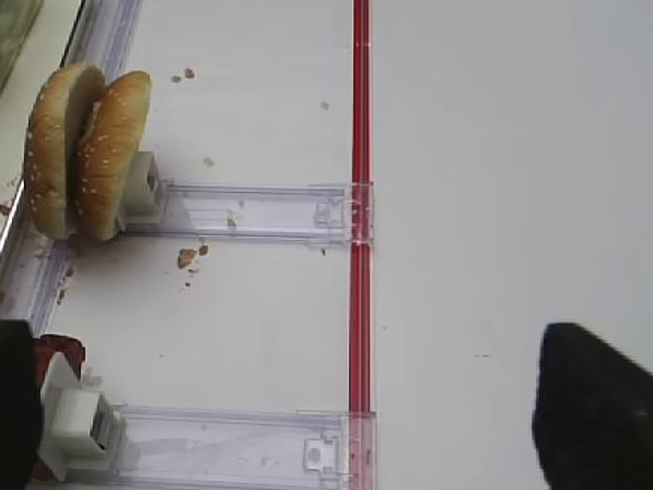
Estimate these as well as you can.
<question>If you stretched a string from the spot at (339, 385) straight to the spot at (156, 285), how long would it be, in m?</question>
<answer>0.107m</answer>
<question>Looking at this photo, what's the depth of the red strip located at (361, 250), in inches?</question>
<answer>15.4in</answer>
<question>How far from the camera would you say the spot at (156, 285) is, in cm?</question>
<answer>38.0cm</answer>
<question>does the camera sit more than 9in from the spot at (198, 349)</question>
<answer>yes</answer>
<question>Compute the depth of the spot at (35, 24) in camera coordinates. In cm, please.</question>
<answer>48.6cm</answer>
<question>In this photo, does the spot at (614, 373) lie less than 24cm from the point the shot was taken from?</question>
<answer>yes</answer>
